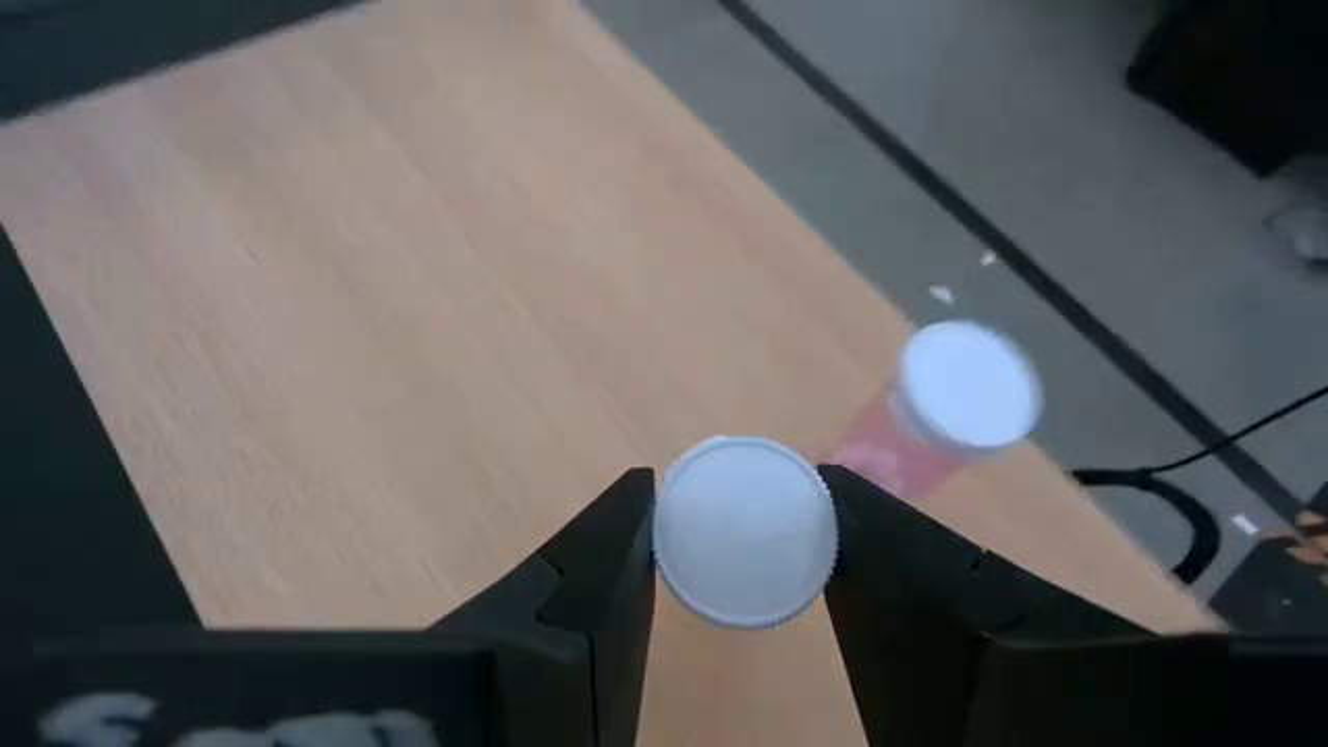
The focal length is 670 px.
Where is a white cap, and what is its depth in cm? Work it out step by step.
Position in the image: (743, 530)
Edge pixels: (739, 627), (750, 439)
Apparent size = sqrt((750 - 739)^2 + (627 - 439)^2) = 188 px
True size: about 2.5 cm
Distance from the camera = focal length * true size / apparent size = 670 * 2.5 / 188 = 8.9 cm
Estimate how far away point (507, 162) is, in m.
0.21
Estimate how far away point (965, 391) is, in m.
0.12
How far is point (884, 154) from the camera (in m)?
1.69
